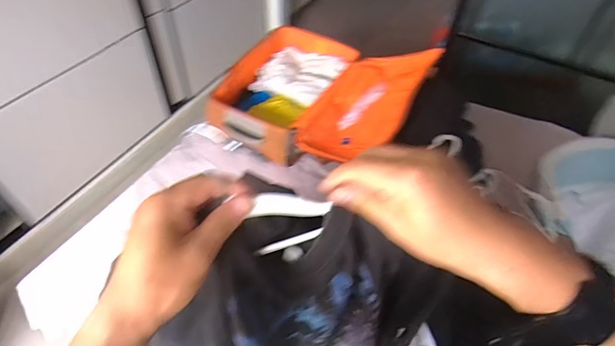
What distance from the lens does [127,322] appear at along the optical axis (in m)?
0.251

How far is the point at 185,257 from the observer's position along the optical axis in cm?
27.6

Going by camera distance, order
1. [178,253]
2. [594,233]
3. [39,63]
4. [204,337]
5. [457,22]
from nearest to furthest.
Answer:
[178,253] < [204,337] < [594,233] < [39,63] < [457,22]

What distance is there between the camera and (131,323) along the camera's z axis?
252mm

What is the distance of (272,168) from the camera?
137.3 cm

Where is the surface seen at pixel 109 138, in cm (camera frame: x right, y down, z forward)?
(-90.8, -15.9, 173.3)

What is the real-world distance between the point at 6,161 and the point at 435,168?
160.3 centimetres

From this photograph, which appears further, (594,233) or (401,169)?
(594,233)

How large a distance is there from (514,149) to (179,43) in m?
1.652

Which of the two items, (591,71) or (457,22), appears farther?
(457,22)

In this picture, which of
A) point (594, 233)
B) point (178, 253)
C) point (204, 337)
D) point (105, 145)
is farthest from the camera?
point (105, 145)

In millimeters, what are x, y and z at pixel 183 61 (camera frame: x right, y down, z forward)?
(-646, -582, 1978)

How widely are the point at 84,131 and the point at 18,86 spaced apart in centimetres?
32.3

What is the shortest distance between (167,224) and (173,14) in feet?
5.941

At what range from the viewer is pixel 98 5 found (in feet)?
4.890

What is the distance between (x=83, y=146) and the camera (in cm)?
163.8

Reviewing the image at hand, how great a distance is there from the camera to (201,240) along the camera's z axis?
0.936 feet

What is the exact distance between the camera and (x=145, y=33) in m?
1.694

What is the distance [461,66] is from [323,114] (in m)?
1.252

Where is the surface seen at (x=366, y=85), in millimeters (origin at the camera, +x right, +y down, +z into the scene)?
(222, -327, 1422)

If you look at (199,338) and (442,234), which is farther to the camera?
(199,338)

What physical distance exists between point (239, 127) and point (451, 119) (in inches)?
29.66

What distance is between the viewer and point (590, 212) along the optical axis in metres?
1.130
